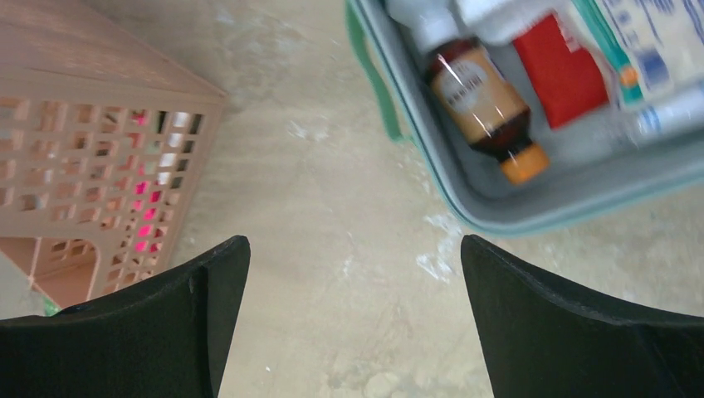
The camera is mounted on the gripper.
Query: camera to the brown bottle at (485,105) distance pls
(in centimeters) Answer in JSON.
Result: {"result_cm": 23}
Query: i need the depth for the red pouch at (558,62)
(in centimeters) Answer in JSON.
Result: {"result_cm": 23}
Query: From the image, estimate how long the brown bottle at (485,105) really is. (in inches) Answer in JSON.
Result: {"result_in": 4}
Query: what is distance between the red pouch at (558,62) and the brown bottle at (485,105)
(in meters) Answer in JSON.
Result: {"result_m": 0.06}
